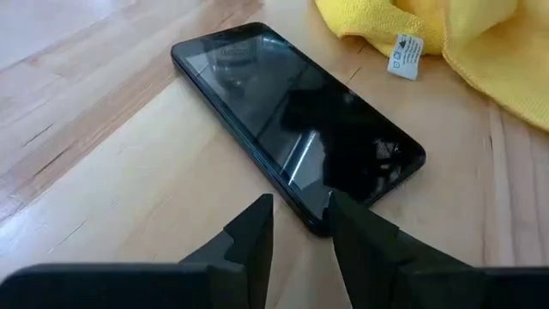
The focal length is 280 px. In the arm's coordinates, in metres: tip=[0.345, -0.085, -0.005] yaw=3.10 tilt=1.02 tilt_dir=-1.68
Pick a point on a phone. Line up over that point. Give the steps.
Phone: pixel (321, 142)
Going straight down, the gripper lands at: (302, 206)
Error right in the picture ≈ 0.011 m
Error up in the picture ≈ 0.033 m
Picture right, in the arm's axes = (cos(yaw), sin(yaw)) = (cos(3.10), sin(3.10)) = (-0.999, 0.042)
Picture up, in the arm's axes = (-sin(yaw), cos(yaw)) = (-0.042, -0.999)
Move = error right * picture right + error up * picture up = 0.011 * (-0.999, 0.042) + 0.033 * (-0.042, -0.999) = (-0.012, -0.033) m
Target = tip + move = (0.345, -0.085) + (-0.012, -0.033) = (0.333, -0.118) m
Distance to move = sqrt((-0.012)^2 + (-0.033)^2) = 0.035 m
Lined up already (within 0.02 m)? 0.035 >= 0.02, so no
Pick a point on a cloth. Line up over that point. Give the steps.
Cloth: pixel (486, 33)
Going straight down, the gripper lands at: (302, 206)
Error right in the picture ≈ 0.138 m
Error up in the picture ≈ 0.138 m
Picture right, in the arm's axes = (cos(yaw), sin(yaw)) = (cos(3.10), sin(3.10)) = (-0.999, 0.042)
Picture up, in the arm's axes = (-sin(yaw), cos(yaw)) = (-0.042, -0.999)
Move = error right * picture right + error up * picture up = 0.138 * (-0.999, 0.042) + 0.138 * (-0.042, -0.999) = (-0.144, -0.132) m
Target = tip + move = (0.345, -0.085) + (-0.144, -0.132) = (0.201, -0.217) m
Distance to move = sqrt((-0.144)^2 + (-0.132)^2) = 0.195 m
Lined up already (within 0.02 m)? 0.195 >= 0.02, so no
